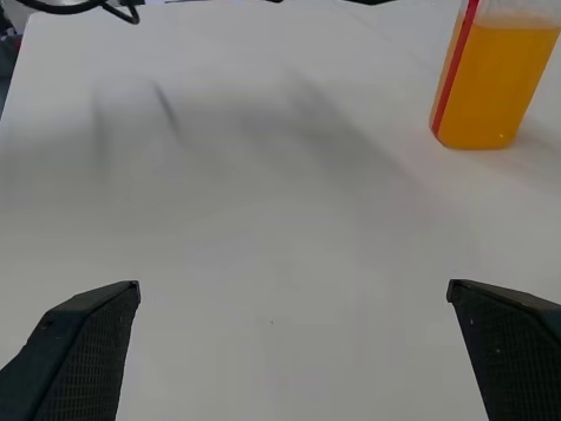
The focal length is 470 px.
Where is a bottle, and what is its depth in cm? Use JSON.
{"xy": [515, 8], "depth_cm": 27.4}
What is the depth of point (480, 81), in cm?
30.2
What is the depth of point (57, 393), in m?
0.064
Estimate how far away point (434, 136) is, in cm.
35.3
